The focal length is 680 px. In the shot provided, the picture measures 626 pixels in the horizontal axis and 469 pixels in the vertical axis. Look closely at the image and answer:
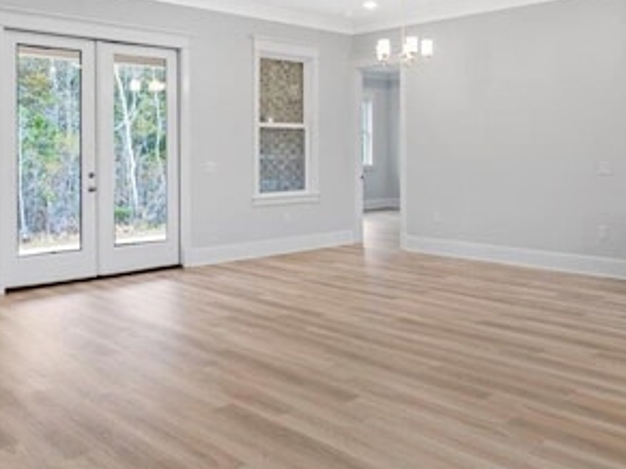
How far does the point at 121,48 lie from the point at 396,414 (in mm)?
5000

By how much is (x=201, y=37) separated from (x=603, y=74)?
14.1ft

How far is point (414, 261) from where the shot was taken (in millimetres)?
7740

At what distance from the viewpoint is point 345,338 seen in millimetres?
4695

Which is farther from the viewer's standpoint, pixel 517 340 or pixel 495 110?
pixel 495 110

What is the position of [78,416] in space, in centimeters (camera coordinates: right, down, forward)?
(-112, 86, 348)

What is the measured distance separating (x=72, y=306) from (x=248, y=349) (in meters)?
2.05

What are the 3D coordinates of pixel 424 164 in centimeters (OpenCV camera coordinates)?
(139, -87, 823)

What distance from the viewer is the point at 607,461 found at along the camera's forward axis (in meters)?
2.82

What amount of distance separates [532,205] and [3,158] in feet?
17.1

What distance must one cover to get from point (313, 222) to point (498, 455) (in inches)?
237

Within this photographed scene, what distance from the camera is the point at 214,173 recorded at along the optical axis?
7.69m

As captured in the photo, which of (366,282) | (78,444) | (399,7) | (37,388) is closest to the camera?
(78,444)

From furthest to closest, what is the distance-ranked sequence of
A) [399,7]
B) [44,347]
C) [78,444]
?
[399,7], [44,347], [78,444]

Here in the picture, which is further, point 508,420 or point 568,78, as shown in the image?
point 568,78

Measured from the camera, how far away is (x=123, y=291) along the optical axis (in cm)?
637

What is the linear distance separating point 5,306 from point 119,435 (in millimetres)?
3135

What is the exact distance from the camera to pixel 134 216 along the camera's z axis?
23.6ft

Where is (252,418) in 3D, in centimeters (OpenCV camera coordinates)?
(-28, 86, 338)

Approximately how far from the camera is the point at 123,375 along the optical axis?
13.3 feet

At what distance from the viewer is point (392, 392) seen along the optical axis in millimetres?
3666

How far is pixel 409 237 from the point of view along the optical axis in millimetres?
8509

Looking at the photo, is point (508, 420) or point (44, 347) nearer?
point (508, 420)
